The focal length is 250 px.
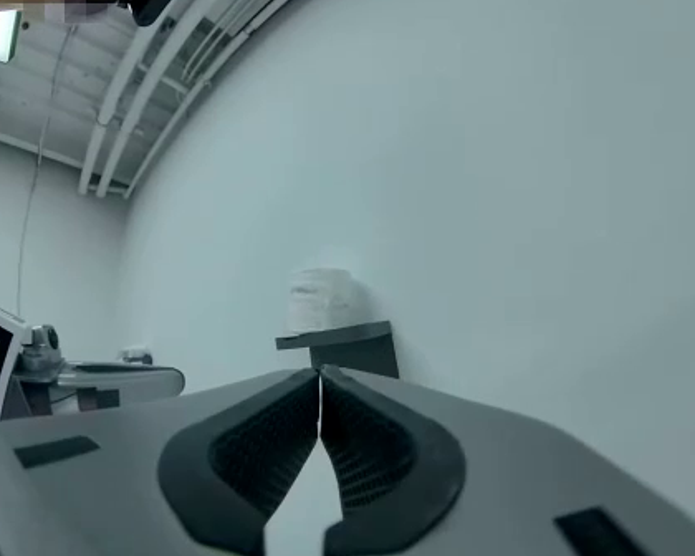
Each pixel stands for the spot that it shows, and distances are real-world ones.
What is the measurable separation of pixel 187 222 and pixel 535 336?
3.769ft

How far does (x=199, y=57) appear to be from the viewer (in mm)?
984

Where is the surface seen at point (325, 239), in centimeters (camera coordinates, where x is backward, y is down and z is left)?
(-49.2, -7.7, 4.4)

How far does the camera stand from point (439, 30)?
1.294 feet

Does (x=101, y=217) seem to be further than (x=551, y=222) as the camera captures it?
Yes

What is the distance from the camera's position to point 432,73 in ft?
1.31

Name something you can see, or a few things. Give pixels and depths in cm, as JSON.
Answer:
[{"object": "roll", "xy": [325, 301], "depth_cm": 37.2}, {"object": "holder", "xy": [345, 351], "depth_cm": 40.4}]

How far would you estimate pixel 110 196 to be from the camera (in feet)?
5.77

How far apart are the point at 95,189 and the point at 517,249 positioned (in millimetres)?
3003

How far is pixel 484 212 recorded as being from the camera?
0.34 metres

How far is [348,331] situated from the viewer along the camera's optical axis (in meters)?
0.34

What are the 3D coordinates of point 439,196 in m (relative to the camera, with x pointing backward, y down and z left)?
(-0.379, -0.128, -0.149)

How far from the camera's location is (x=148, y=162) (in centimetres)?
156.2

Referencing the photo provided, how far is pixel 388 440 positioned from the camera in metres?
0.07

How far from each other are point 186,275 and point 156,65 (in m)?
1.27

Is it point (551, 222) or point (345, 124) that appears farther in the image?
point (345, 124)

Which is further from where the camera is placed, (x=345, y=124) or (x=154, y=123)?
(x=154, y=123)

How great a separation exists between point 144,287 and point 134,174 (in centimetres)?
145.2
